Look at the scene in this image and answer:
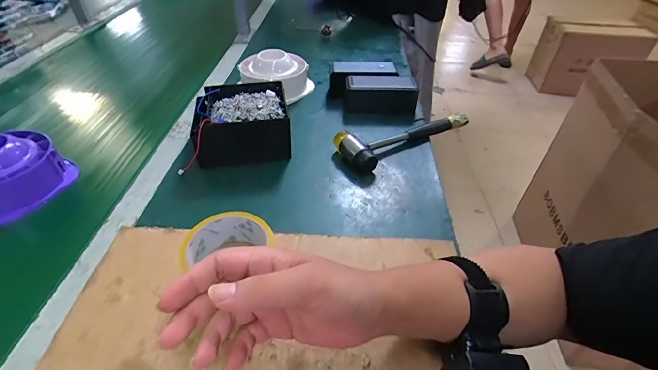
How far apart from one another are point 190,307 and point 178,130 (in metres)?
0.425

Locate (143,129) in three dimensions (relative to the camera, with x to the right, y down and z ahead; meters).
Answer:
(-0.591, -0.178, 1.114)

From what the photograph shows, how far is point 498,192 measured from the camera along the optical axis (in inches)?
62.96

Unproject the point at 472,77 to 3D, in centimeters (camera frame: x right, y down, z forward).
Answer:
(94.8, -71.3, 231.1)

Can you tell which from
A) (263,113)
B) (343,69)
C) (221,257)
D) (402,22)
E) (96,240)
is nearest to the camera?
(221,257)

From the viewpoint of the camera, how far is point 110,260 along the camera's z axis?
0.384 meters

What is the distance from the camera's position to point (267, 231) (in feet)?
1.230

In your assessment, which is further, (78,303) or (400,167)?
(400,167)

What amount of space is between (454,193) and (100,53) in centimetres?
140.0

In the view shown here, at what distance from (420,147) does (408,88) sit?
126mm

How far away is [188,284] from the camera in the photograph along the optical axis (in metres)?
0.242

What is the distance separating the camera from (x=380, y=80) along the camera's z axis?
0.638 m

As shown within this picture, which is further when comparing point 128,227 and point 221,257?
point 128,227

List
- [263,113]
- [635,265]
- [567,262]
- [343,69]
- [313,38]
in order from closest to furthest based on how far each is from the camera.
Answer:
[635,265] < [567,262] < [263,113] < [343,69] < [313,38]

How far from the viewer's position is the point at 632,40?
194.5cm

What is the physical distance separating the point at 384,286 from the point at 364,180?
26.1 centimetres

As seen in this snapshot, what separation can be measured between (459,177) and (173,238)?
4.663 ft

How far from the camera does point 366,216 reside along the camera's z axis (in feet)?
1.456

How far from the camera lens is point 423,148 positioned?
56.9 centimetres

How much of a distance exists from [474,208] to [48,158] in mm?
1457

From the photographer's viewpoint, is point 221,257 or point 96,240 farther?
point 96,240

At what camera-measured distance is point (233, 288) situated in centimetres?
21.7

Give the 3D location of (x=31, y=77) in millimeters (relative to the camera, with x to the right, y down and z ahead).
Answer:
(-748, -271, 879)
